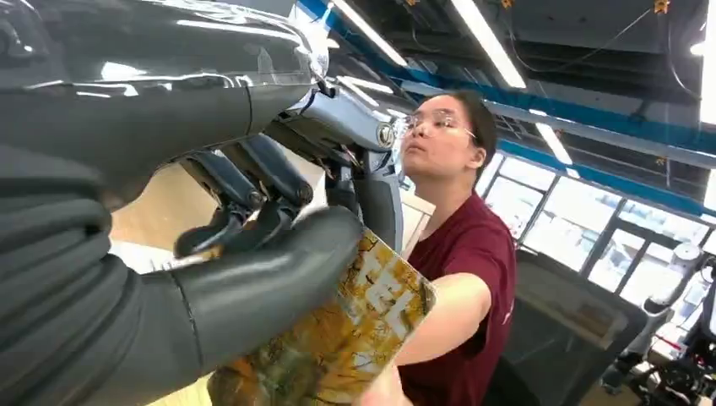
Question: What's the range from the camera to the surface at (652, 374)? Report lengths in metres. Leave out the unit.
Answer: 1.53

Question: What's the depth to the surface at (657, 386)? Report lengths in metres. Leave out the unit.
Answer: 1.51

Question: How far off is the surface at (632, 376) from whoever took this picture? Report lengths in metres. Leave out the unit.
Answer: 1.58

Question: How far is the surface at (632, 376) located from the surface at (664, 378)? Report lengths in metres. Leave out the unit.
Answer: 0.11

